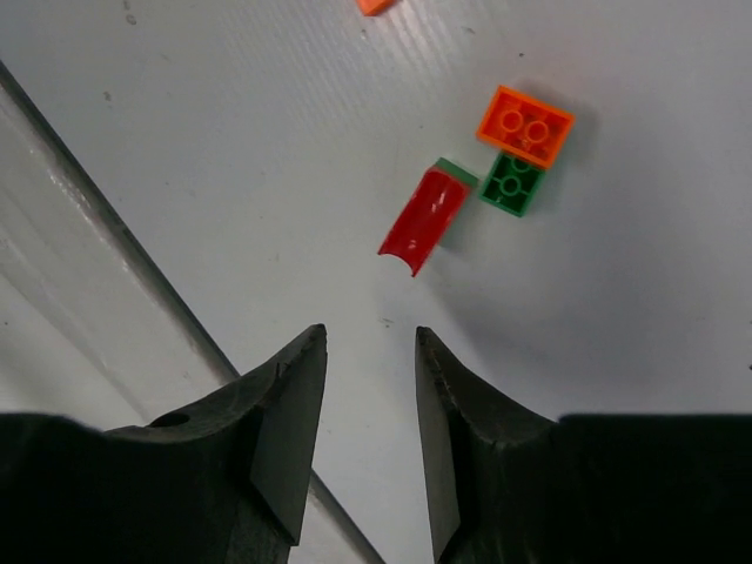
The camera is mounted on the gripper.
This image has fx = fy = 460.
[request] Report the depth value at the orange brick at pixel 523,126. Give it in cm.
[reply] roughly 13.6 centimetres
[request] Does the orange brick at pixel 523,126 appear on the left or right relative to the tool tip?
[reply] right
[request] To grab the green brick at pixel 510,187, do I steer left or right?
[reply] right
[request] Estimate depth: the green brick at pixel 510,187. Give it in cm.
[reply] roughly 15.0 centimetres
